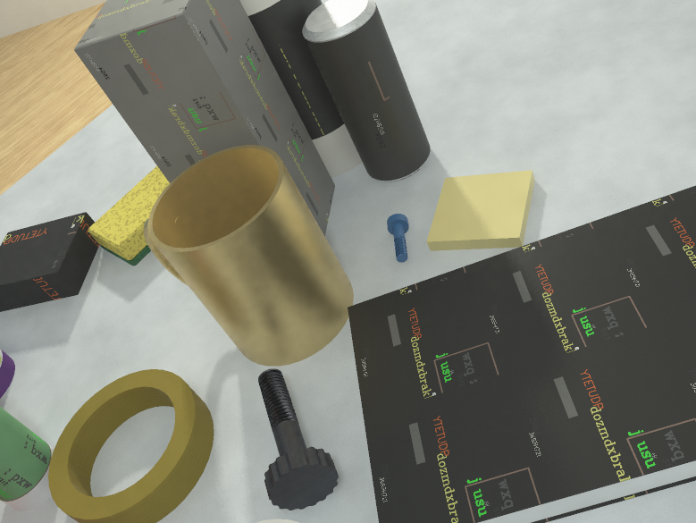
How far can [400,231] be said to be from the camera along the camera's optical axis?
512 mm

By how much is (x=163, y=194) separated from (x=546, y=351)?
248 millimetres

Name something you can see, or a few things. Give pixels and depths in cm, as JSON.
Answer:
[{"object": "can", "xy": [367, 86], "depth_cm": 50.4}, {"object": "mug", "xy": [256, 265], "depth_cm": 42.2}, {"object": "box", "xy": [199, 86], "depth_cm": 44.6}]

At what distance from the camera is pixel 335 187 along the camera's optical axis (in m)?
0.592

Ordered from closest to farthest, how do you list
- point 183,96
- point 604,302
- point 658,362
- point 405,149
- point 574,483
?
point 574,483 → point 658,362 → point 604,302 → point 183,96 → point 405,149

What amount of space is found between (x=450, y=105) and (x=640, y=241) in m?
0.237

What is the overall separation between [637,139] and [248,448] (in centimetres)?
32.7

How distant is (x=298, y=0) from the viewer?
510mm

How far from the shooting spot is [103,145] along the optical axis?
0.796 m

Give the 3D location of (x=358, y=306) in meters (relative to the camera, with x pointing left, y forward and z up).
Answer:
(-0.007, 0.466, -0.028)

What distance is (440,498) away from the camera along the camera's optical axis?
0.359m

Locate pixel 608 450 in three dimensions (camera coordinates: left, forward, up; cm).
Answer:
(-12.2, 34.4, -8.8)

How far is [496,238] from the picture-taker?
476 millimetres

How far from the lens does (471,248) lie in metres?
0.490

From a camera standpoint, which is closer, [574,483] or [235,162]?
[574,483]

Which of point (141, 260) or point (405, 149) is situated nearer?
point (405, 149)

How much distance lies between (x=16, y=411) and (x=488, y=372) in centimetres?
36.2

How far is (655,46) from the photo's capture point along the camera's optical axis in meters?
0.561
